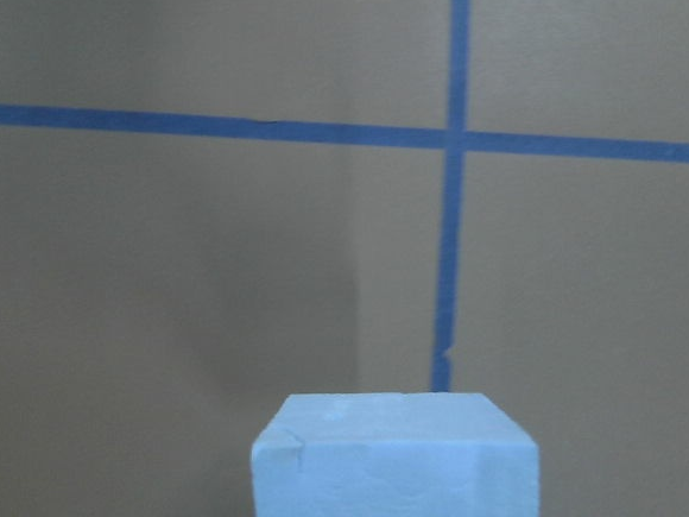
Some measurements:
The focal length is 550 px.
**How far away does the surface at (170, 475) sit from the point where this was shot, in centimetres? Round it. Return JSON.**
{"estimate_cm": 26}

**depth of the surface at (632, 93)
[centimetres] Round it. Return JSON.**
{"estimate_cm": 27}

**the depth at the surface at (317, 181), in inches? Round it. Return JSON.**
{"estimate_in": 10}

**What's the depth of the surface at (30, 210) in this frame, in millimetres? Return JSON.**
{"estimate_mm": 263}

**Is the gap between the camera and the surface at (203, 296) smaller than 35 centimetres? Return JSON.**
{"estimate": true}

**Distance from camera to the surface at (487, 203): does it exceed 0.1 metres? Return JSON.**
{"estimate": true}

